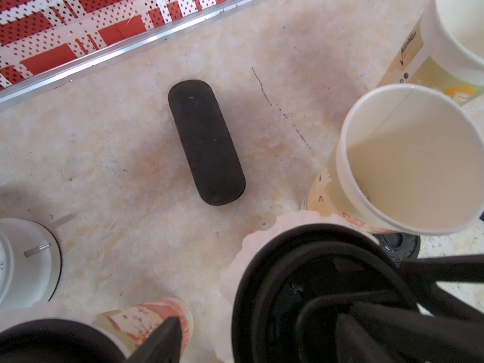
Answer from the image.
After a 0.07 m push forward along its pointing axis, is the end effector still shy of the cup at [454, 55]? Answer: Yep.
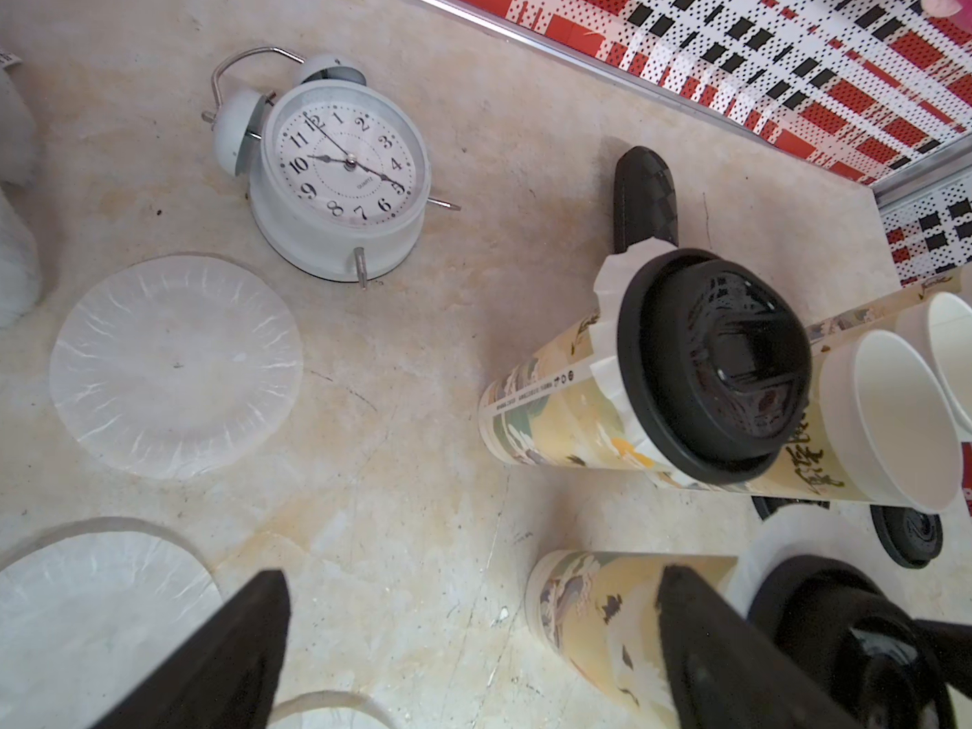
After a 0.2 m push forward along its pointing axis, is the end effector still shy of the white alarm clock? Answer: Yep.
